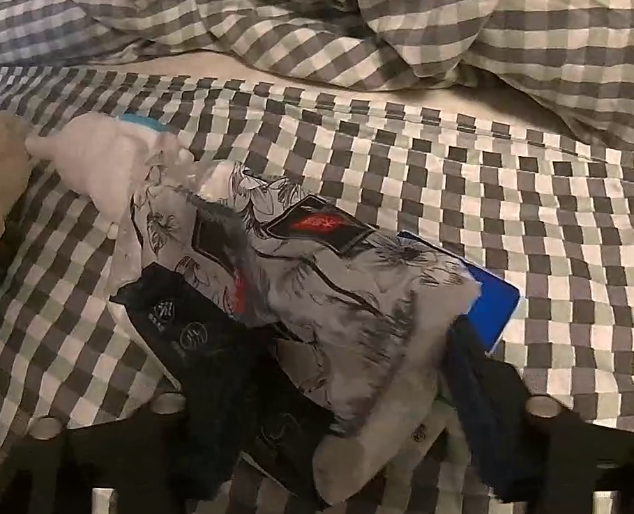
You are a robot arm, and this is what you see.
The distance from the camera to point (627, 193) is 0.170 m.
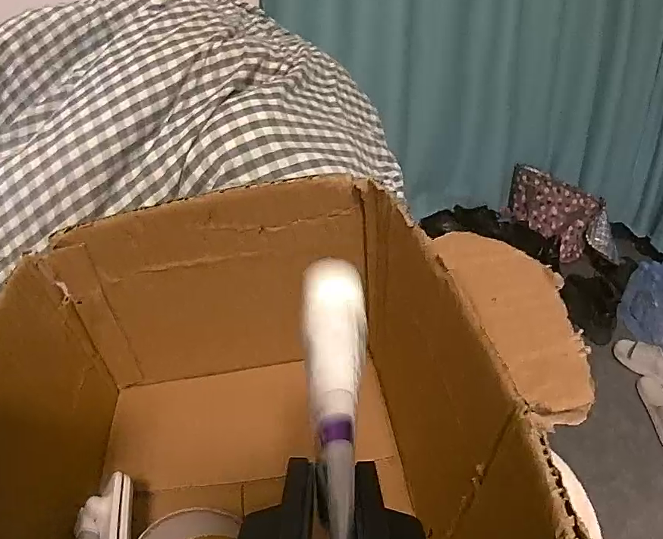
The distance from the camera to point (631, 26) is 1.361 m.
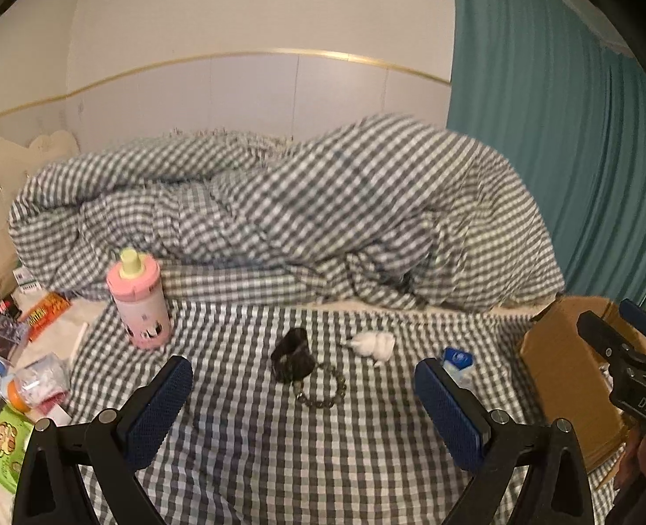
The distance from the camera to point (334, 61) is 0.953 m.
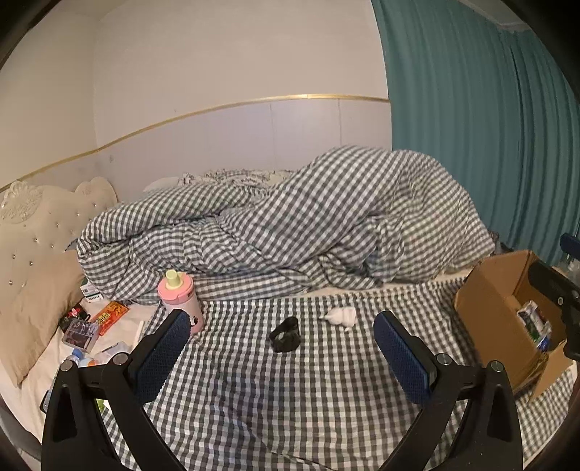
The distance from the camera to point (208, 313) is 0.540 m.
